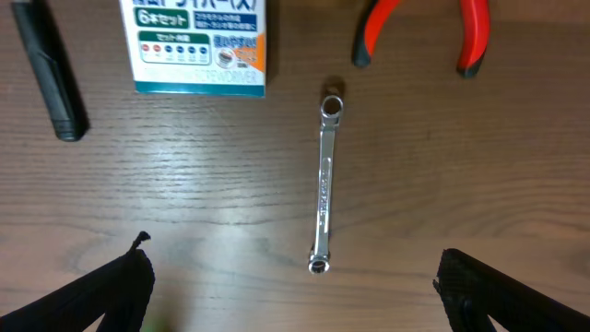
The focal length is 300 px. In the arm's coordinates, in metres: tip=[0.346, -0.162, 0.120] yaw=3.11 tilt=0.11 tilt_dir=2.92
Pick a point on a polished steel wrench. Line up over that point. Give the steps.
Polished steel wrench: at (333, 105)
Going straight down, the gripper lands at: (274, 133)
Offset right in the image ≈ 0.039 m
Offset up in the image ≈ 0.021 m
Image right, in the arm's axes = (cos(yaw), sin(yaw)) = (cos(3.11), sin(3.11)) = (-1.000, 0.032)
Image up, in the arm's axes = (-sin(yaw), cos(yaw)) = (-0.032, -1.000)
Move = offset right × image right + offset up × image up = 0.039 × (-1.000, 0.032) + 0.021 × (-0.032, -1.000) = (-0.040, -0.020) m
New position = tip + move = (0.346, -0.162) + (-0.040, -0.020) = (0.306, -0.182) m
Length of the move = √((-0.040)² + (-0.020)²) = 0.045 m
Lined up already (within 0.02 m)? 0.045 ≥ 0.02, so no
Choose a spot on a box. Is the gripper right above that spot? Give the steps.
Box: at (195, 38)
Going straight down, the gripper lands at: (274, 133)
Offset right in the image ≈ -0.042 m
Offset up in the image ≈ 0.064 m
Image right, in the arm's axes = (cos(yaw), sin(yaw)) = (cos(3.11), sin(3.11)) = (-1.000, 0.032)
Image up, in the arm's axes = (-sin(yaw), cos(yaw)) = (-0.032, -1.000)
Move = offset right × image right + offset up × image up = -0.042 × (-1.000, 0.032) + 0.064 × (-0.032, -1.000) = (0.040, -0.065) m
New position = tip + move = (0.346, -0.162) + (0.040, -0.065) = (0.386, -0.227) m
Length of the move = √(0.040² + (-0.065)²) = 0.076 m
Lined up (within 0.02 m)? 0.076 ≥ 0.02, so no
